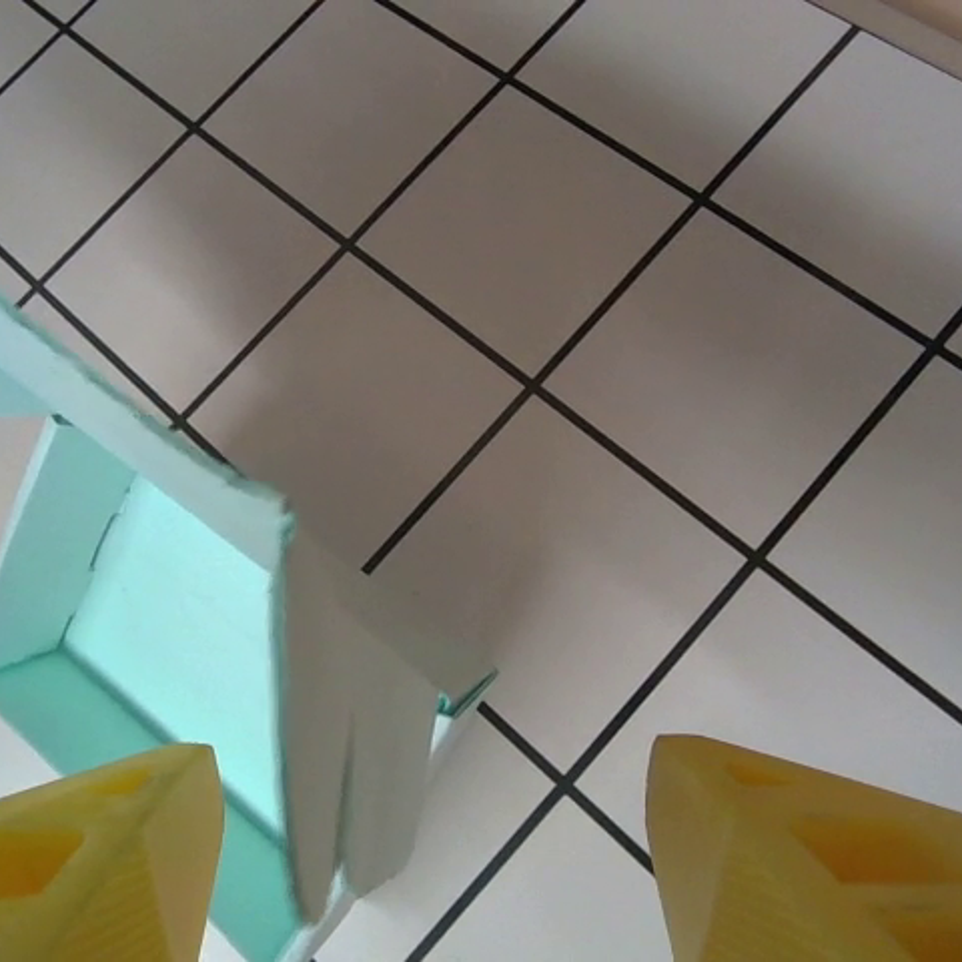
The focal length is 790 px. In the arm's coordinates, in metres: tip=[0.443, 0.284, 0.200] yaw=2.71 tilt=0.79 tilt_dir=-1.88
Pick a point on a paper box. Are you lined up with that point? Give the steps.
Paper box: pixel (155, 622)
Going straight down, the gripper lands at: (501, 761)
Offset right in the picture ≈ -0.122 m
Offset up in the picture ≈ 0.050 m
Picture right, in the arm's axes = (cos(yaw), sin(yaw)) = (cos(2.71), sin(2.71)) = (-0.908, 0.418)
Picture up, in the arm's axes = (-sin(yaw), cos(yaw)) = (-0.418, -0.908)
Move = offset right · picture right + offset up · picture up = -0.122 · (-0.908, 0.418) + 0.050 · (-0.418, -0.908) = (0.090, -0.096) m
New position = tip + move = (0.443, 0.284) + (0.090, -0.096) = (0.533, 0.188) m
Length of the move = √(0.090² + (-0.096)²) = 0.132 m
Lined up (within 0.02 m)? 0.132 ≥ 0.02, so no
